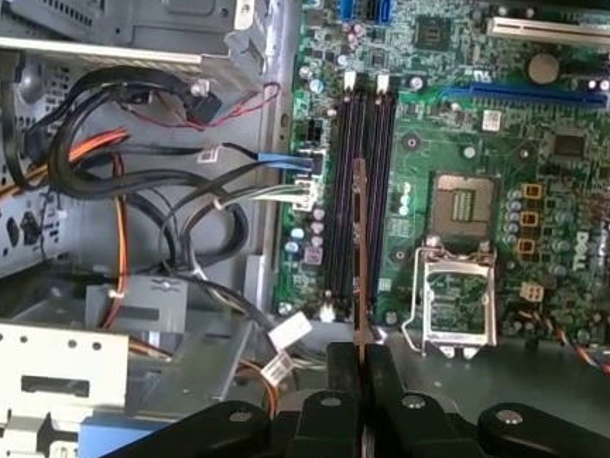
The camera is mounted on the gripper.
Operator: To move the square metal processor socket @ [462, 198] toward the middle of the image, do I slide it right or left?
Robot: Left
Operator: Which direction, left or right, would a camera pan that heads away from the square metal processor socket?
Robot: Left
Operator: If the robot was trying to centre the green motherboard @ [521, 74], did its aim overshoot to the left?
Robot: Yes
